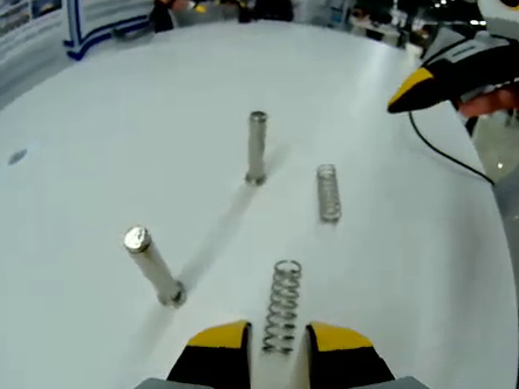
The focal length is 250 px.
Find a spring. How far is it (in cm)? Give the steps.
Pixel: (282, 293)
Opposite edges: (269, 305), (297, 309)
Apparent size = √((297 - 269)² + (309 - 305)²) = 28 px
Physical size ≈ 1.6 cm
Distance from the camera = focal length · physical size / apparent size = 250 · 1.6 / 28 = 14.3 cm
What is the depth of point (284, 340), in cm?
11.7
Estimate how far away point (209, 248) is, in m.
0.153
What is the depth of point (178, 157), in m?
0.214
